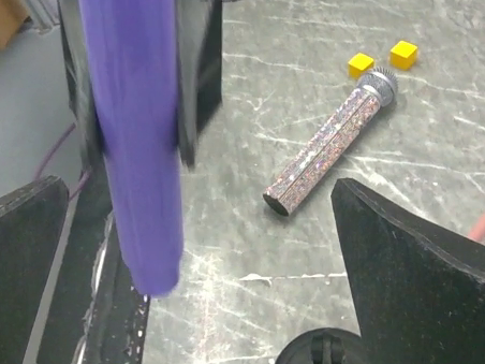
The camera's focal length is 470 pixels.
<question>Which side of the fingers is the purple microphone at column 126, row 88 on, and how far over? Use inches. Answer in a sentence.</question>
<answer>That's 1 in left.</answer>
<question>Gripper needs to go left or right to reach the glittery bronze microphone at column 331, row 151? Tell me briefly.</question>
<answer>Right, judging by the image.</answer>
